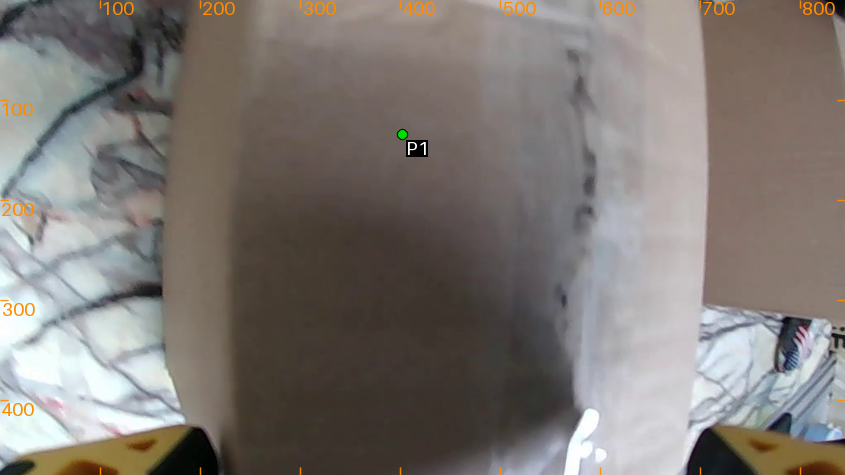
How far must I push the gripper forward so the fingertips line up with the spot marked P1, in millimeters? ~21 mm
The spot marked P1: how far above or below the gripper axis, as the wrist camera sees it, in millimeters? up by 51 mm
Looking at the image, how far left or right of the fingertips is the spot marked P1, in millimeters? left by 2 mm
